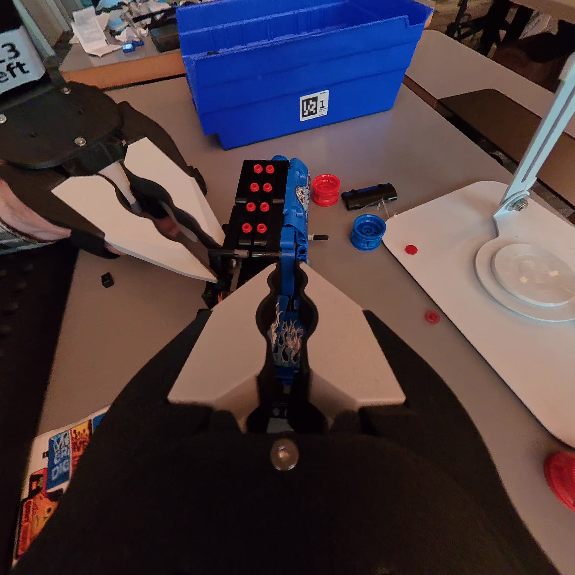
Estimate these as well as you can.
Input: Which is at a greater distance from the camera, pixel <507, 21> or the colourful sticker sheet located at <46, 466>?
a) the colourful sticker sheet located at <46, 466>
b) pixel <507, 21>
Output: b
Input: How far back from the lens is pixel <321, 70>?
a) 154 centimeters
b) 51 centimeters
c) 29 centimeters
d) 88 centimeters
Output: c
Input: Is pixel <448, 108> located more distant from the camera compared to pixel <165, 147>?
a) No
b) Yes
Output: b
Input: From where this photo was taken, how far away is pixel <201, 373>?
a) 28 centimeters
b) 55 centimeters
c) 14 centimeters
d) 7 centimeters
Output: d
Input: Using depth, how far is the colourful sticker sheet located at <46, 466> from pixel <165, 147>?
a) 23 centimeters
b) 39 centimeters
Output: a
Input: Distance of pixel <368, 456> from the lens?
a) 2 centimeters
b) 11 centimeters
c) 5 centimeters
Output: c
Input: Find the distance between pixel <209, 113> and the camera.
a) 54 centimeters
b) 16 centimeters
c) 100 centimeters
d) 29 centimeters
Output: d
